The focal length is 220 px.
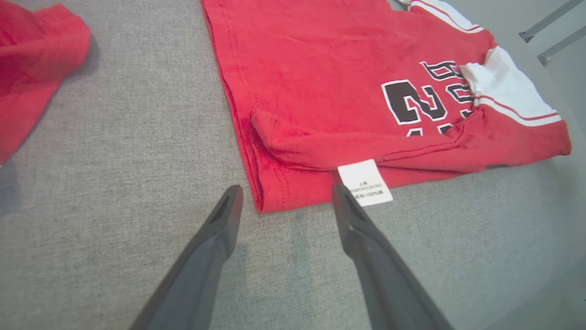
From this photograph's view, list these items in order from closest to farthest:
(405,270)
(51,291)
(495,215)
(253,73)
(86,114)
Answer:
(405,270) → (51,291) → (86,114) → (253,73) → (495,215)

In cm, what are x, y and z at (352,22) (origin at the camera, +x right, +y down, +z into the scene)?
(5.9, -14.9, 21.4)

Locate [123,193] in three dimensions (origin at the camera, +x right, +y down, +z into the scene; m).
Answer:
(-0.093, 0.010, 0.121)

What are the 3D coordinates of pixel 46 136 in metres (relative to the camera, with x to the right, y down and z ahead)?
(-0.134, -0.021, 0.115)

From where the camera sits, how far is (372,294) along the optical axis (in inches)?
2.54

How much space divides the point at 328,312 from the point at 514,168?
286 millimetres

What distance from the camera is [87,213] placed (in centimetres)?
11.3

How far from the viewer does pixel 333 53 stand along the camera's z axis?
19.8cm

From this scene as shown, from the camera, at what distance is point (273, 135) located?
0.14 meters

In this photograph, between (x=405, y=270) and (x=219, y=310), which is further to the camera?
(x=219, y=310)

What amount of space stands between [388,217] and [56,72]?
235 mm

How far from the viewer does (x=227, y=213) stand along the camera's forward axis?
8.5 centimetres

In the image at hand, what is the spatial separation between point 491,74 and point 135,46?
37.4 cm

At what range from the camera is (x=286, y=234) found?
0.477 ft

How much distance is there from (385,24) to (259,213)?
0.23 metres

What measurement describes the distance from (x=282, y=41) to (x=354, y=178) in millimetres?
130

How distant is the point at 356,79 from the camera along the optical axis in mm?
198

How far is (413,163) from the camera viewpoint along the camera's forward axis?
0.17 meters

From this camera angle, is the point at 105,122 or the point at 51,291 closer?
the point at 51,291

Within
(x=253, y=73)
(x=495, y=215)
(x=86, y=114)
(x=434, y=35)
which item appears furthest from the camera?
(x=434, y=35)

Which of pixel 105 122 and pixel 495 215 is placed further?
pixel 495 215

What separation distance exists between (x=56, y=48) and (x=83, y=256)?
0.11 meters

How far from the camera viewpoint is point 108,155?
4.84 inches
